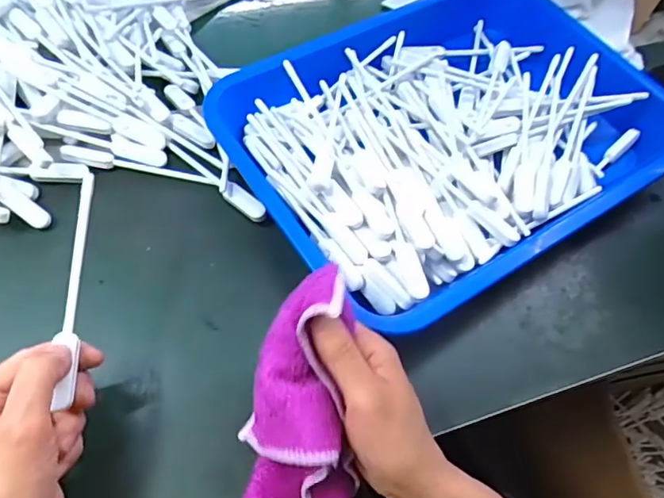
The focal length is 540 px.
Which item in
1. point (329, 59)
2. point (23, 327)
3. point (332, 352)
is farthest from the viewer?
point (329, 59)

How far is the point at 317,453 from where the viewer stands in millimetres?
295

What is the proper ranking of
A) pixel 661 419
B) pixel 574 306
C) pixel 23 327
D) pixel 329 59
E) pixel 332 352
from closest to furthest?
1. pixel 332 352
2. pixel 23 327
3. pixel 574 306
4. pixel 329 59
5. pixel 661 419

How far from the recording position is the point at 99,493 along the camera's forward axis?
0.338 meters

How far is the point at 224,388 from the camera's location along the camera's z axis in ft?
1.241

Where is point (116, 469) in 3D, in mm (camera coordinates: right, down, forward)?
(-141, 144, 347)

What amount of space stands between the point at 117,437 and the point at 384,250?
0.743 ft

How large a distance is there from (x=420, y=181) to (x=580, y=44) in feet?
0.777

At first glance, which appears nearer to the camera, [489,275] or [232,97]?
[489,275]

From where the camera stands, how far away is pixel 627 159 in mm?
514

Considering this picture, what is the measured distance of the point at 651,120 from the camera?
0.496 meters

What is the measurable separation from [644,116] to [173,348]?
455 mm

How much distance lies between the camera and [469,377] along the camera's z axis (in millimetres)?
398

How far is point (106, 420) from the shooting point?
359 mm

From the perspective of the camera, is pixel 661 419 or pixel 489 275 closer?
pixel 489 275

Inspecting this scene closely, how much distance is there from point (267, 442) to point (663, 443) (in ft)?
3.098

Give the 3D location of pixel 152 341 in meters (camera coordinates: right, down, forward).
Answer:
(-0.129, 0.067, 0.386)

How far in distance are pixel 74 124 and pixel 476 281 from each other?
1.142 feet

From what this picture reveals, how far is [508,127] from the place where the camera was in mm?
472

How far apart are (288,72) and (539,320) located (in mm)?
288

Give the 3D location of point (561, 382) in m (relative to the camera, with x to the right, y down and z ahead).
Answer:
(0.164, 0.096, 0.393)

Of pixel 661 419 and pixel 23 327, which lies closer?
pixel 23 327

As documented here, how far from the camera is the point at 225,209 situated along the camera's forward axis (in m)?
0.440
